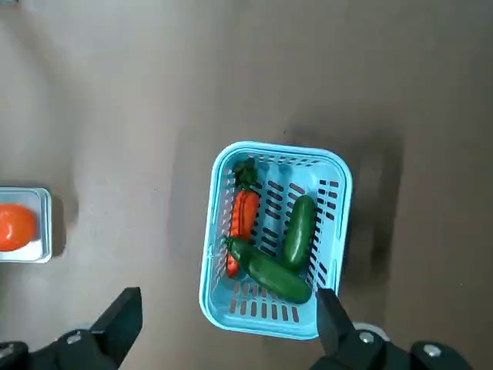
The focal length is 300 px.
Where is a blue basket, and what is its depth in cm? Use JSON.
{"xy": [236, 304], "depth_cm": 48.5}
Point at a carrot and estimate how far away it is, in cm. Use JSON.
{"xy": [247, 200], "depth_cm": 53.7}
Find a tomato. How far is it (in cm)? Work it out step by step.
Position in the image: (18, 219)
Edge pixels: (18, 205), (18, 248)
Span in the image = 248 - 205 = 43 px
Actual span: about 7.6 cm
Depth = focal length * actual span / span in the image = 300 * 7.6 / 43 = 53.0 cm
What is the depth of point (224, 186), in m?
0.466
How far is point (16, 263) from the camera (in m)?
0.607
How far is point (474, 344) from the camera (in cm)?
57.0
